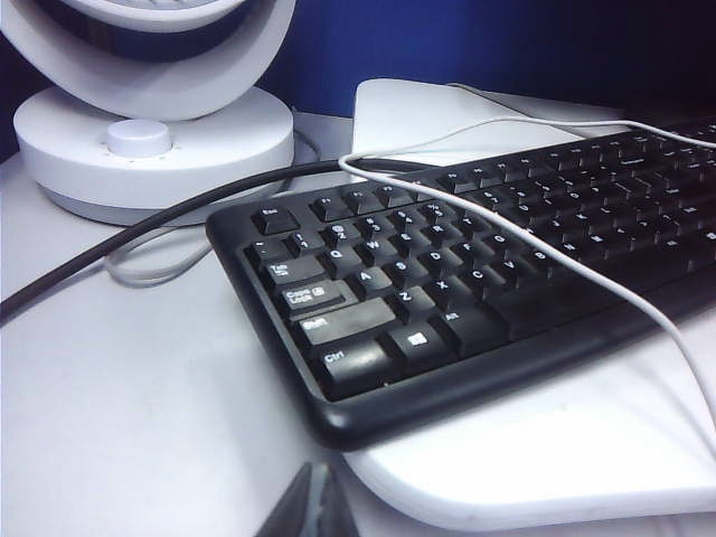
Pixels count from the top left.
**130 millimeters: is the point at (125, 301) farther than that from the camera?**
Yes

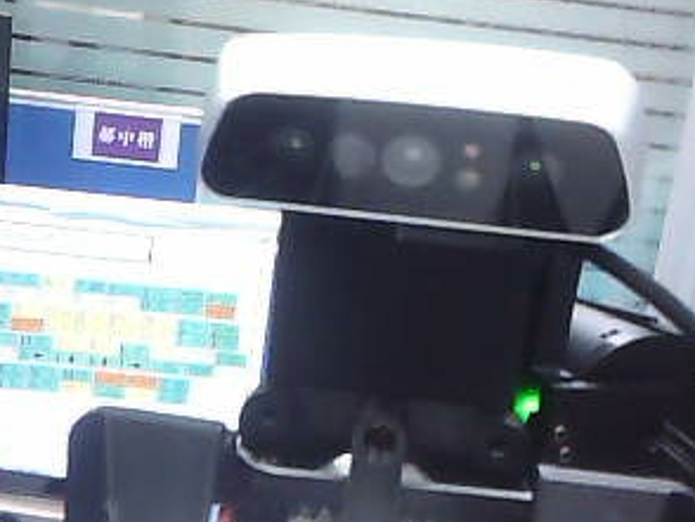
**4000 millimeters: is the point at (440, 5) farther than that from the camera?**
No

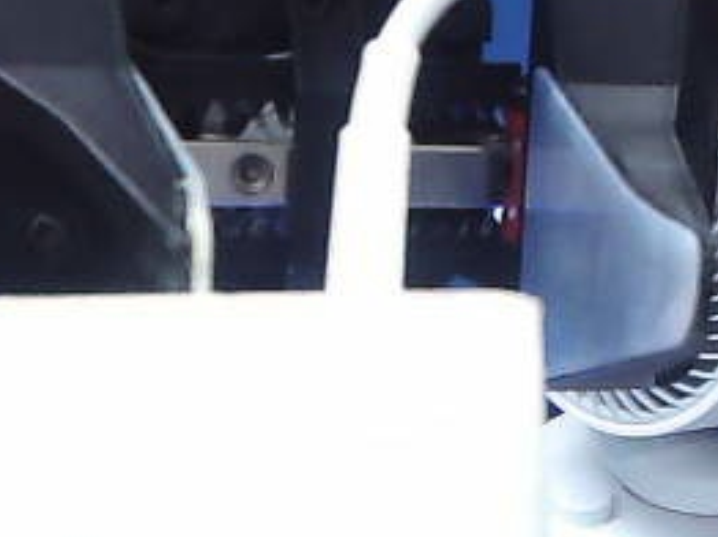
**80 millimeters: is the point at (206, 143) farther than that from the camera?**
Yes

